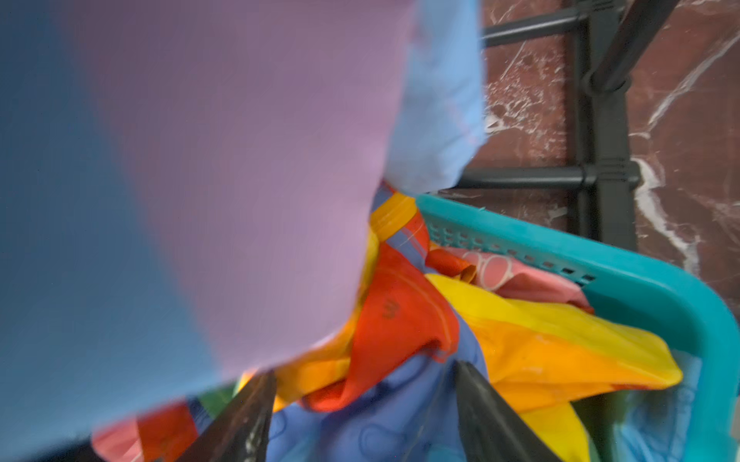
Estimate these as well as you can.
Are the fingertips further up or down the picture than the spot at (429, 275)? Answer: down
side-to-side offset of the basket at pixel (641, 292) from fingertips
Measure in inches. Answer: right by 5.8 in
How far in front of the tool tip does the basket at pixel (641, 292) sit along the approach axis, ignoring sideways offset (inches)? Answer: approximately 1.9 in
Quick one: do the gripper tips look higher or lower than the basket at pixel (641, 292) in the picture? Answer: lower
